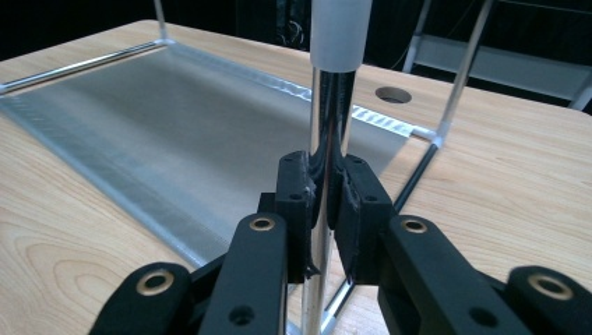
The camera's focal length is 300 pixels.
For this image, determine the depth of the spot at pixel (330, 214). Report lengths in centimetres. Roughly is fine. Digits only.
9
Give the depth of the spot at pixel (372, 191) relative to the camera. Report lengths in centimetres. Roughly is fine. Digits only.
8
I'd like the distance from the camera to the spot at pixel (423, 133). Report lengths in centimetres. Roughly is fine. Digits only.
35
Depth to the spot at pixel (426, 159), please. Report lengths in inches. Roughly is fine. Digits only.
12
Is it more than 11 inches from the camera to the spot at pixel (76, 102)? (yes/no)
yes
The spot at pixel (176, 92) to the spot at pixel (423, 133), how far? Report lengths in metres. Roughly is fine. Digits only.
0.31
